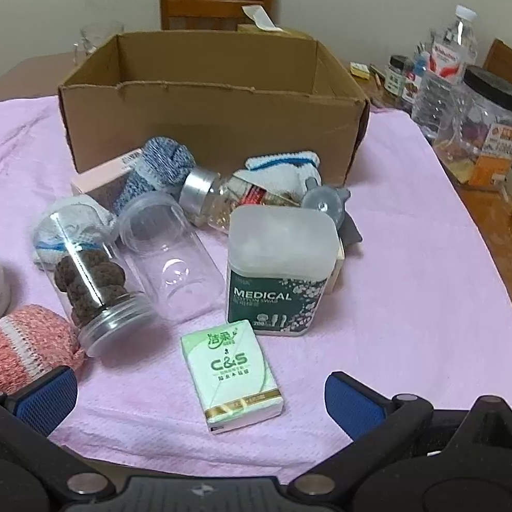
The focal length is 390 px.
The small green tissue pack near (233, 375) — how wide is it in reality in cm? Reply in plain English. Maybe 4.7 centimetres.
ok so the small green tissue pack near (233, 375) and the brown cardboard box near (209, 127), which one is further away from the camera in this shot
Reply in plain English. The brown cardboard box, it's more distant.
